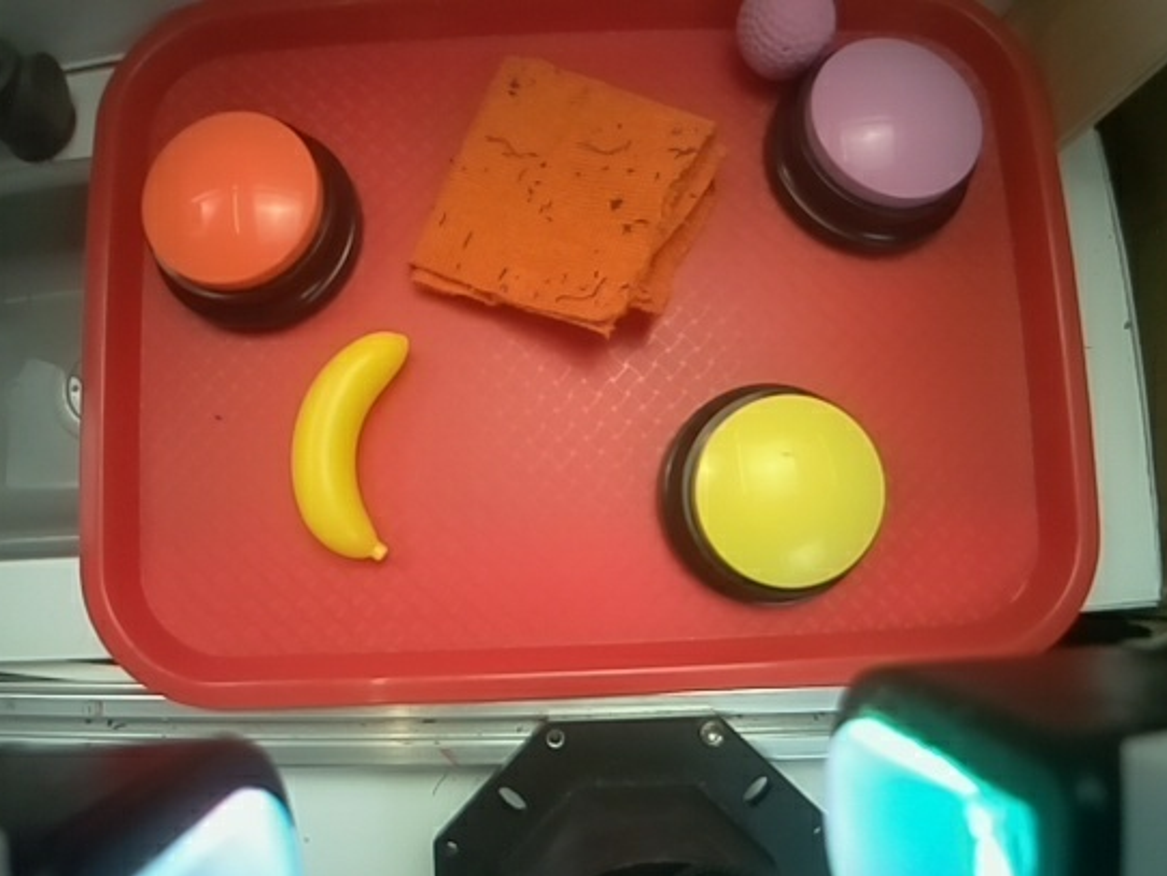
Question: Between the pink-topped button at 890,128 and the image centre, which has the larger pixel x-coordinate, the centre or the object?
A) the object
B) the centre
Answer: A

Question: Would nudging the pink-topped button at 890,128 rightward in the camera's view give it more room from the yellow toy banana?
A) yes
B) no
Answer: A

